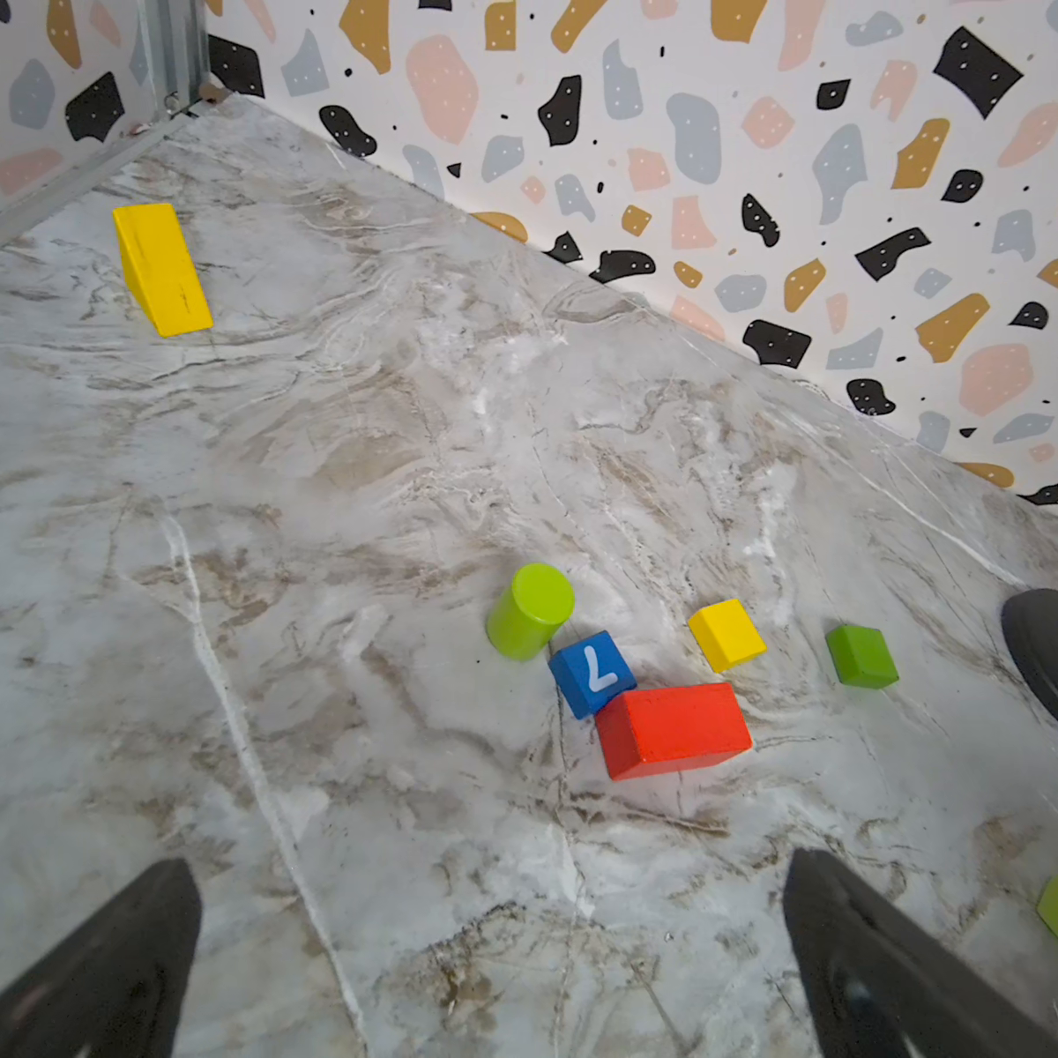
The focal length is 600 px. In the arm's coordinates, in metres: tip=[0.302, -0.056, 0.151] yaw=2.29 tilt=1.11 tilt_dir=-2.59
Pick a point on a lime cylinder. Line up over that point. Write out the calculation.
Lime cylinder: at (538, 604)
Spot straight below the gripper: (356, 964)
Gap right in the image ≈ 0.058 m
Gap up in the image ≈ 0.122 m
Image right, in the arm's axes = (cos(yaw), sin(yaw)) = (cos(2.29), sin(2.29)) = (-0.659, 0.752)
Image up, in the arm's axes = (-sin(yaw), cos(yaw)) = (-0.752, -0.659)
Move = gap right × image right + gap up × image up = 0.058 × (-0.659, 0.752) + 0.122 × (-0.752, -0.659) = (-0.130, -0.037) m
Goal = tip + move = (0.302, -0.056) + (-0.130, -0.037) = (0.172, -0.093) m
Length of the move = √((-0.130)² + (-0.037)²) = 0.135 m
Lined up before moving (within 0.02 m)? 0.135 ≥ 0.02, so no
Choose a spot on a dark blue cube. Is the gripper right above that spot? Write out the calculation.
Dark blue cube: at (591, 674)
Spot straight below the gripper: (356, 964)
Gap right in the image ≈ 0.092 m
Gap up in the image ≈ 0.105 m
Image right, in the arm's axes = (cos(yaw), sin(yaw)) = (cos(2.29), sin(2.29)) = (-0.659, 0.752)
Image up, in the arm's axes = (-sin(yaw), cos(yaw)) = (-0.752, -0.659)
Move = gap right × image right + gap up × image up = 0.092 × (-0.659, 0.752) + 0.105 × (-0.752, -0.659) = (-0.140, 0.000) m
Goal = tip + move = (0.302, -0.056) + (-0.140, 0.000) = (0.162, -0.056) m
Length of the move = √((-0.140)² + 0.000²) = 0.140 m
Lined up (within 0.02 m)? 0.140 ≥ 0.02, so no
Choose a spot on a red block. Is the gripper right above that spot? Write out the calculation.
Red block: at (679, 729)
Spot straight below the gripper: (356, 964)
Gap right in the image ≈ 0.125 m
Gap up in the image ≈ 0.079 m
Image right, in the arm's axes = (cos(yaw), sin(yaw)) = (cos(2.29), sin(2.29)) = (-0.659, 0.752)
Image up, in the arm's axes = (-sin(yaw), cos(yaw)) = (-0.752, -0.659)
Move = gap right × image right + gap up × image up = 0.125 × (-0.659, 0.752) + 0.079 × (-0.752, -0.659) = (-0.142, 0.042) m
Goal = tip + move = (0.302, -0.056) + (-0.142, 0.042) = (0.160, -0.014) m
Length of the move = √((-0.142)² + 0.042²) = 0.148 m
Lined up (within 0.02 m)? 0.148 ≥ 0.02, so no
